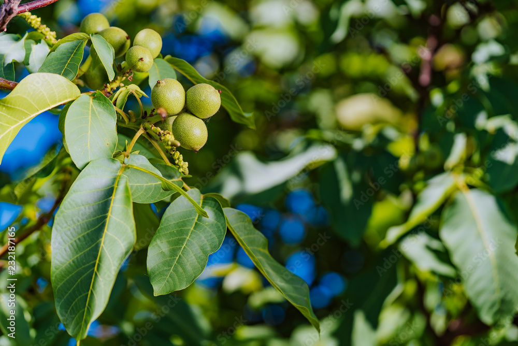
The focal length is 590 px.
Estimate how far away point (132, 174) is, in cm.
56.2
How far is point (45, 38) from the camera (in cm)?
68.9
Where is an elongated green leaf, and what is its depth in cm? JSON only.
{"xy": [91, 244], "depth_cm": 52.1}
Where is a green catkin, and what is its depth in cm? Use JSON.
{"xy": [40, 27], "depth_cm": 66.9}
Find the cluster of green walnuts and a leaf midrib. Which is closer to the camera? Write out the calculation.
Cluster of green walnuts: at (162, 92), depth ≈ 61.0 cm
Leaf midrib: at (101, 245), depth ≈ 52.0 cm
Depths: 52.0 < 61.0
Closer: leaf midrib
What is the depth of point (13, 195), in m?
0.84
